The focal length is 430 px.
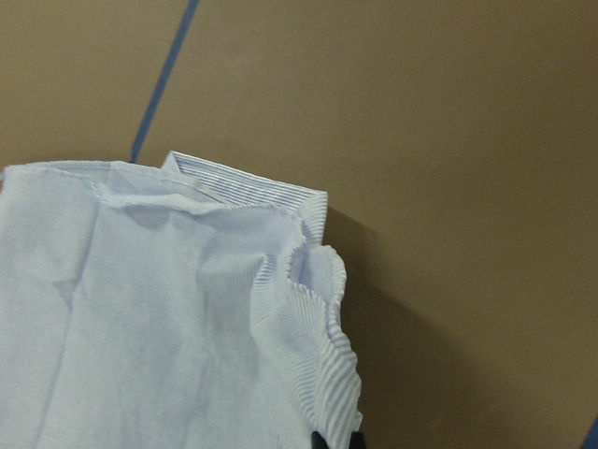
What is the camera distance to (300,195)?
313 millimetres

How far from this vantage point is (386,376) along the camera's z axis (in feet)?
0.98

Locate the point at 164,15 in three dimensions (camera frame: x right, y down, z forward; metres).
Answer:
(-0.119, -0.183, 0.380)

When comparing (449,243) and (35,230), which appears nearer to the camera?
(449,243)

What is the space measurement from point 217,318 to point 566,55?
0.29m

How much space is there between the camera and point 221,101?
358mm

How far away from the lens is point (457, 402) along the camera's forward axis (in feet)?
0.92

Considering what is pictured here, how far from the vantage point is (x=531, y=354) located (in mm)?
268

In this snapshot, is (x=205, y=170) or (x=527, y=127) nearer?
(x=527, y=127)

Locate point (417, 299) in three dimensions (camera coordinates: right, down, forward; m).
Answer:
(0.080, 0.052, 0.294)

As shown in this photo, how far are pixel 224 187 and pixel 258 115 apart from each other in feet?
0.21

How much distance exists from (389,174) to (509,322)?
12.4cm

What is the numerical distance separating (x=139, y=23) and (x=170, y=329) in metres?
0.27

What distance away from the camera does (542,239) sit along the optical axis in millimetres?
270

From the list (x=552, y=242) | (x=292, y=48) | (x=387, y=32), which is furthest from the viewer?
(x=292, y=48)

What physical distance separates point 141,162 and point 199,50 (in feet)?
0.36

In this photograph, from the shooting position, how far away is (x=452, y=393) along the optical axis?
0.927 feet

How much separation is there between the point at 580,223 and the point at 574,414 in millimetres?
116

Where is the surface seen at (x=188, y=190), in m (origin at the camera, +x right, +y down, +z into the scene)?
(-0.088, -0.026, 0.340)

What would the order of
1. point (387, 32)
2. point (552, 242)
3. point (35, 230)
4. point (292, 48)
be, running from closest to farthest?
point (552, 242) < point (387, 32) < point (292, 48) < point (35, 230)

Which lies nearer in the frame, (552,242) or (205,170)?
(552,242)

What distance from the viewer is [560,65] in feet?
0.90

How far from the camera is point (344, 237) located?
314mm
